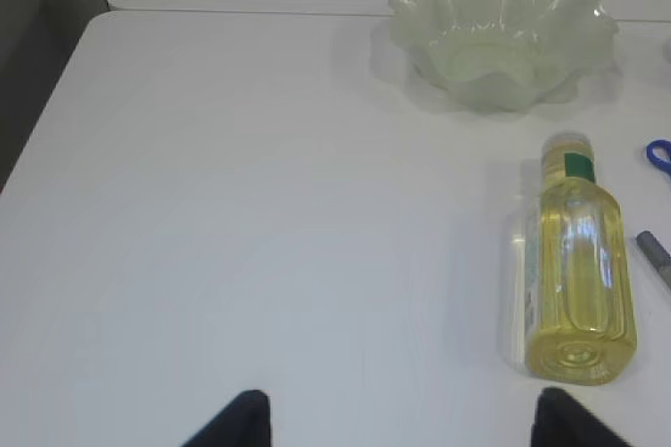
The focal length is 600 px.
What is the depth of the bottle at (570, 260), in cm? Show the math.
Physical span ≈ 6.3 cm
Edges: (526, 260), (626, 260)
Span in the image = 626 - 526 = 100 px
Distance from the camera = focal length · physical span / span in the image = 600 · 6.3 / 100 = 37.8 cm
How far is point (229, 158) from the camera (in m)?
0.513
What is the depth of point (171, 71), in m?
0.587
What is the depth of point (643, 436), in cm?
36.8
